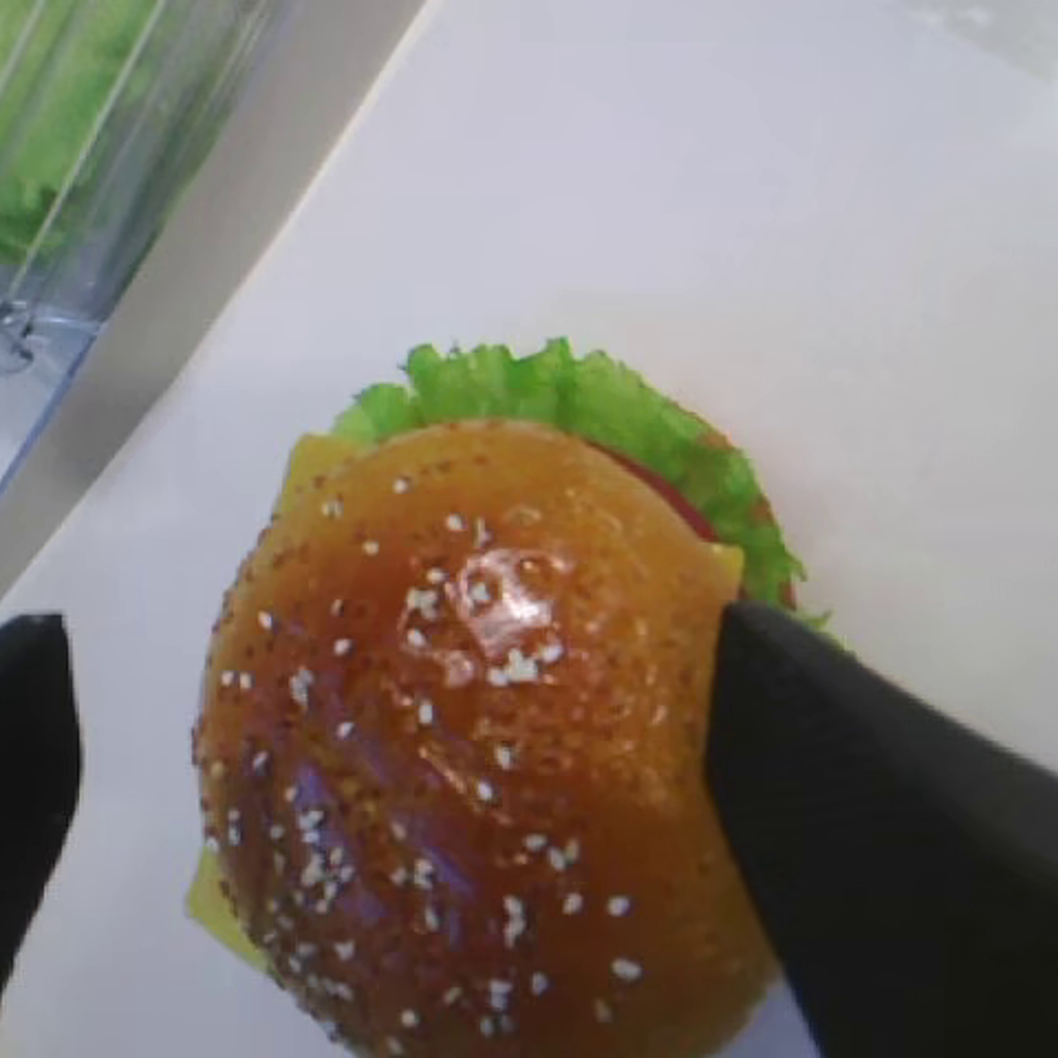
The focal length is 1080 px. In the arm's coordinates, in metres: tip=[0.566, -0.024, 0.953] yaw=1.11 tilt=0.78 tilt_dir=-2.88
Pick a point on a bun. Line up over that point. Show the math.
Bun: pixel (477, 750)
Spot straight below the gripper: (445, 723)
Error right in the picture ~ 0.004 m
Error up in the picture ~ -0.004 m
Picture right, in the arm's axes = (cos(yaw), sin(yaw)) = (cos(1.11), sin(1.11)) = (0.445, 0.896)
Picture up, in the arm's axes = (-sin(yaw), cos(yaw)) = (-0.896, 0.445)
Move = error right * picture right + error up * picture up = 0.004 * (0.445, 0.896) + (-0.004) * (-0.896, 0.445) = (0.005, 0.002) m
Target = tip + move = (0.566, -0.024) + (0.005, 0.002) = (0.571, -0.022) m
Distance to move = sqrt(0.005**2 + 0.002**2) = 0.005 m
Lined up already (within 0.02 m)? 0.005 < 0.02, so yes
